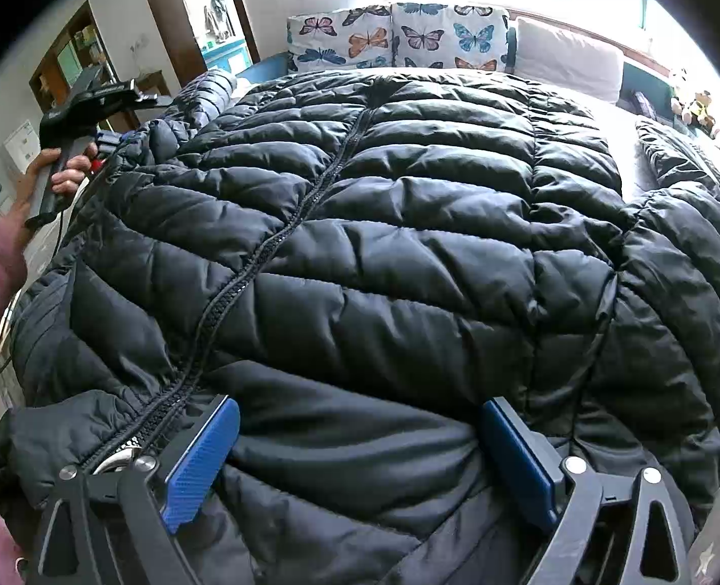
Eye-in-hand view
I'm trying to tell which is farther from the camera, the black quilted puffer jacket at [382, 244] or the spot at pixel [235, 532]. black quilted puffer jacket at [382, 244]
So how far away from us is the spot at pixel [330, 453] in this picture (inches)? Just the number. 3.8
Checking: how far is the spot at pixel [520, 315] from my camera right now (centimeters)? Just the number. 11.0
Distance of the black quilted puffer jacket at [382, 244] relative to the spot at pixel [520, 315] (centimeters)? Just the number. 6.6
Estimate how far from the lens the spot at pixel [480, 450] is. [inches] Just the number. 3.9
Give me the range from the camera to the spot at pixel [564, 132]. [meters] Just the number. 0.186
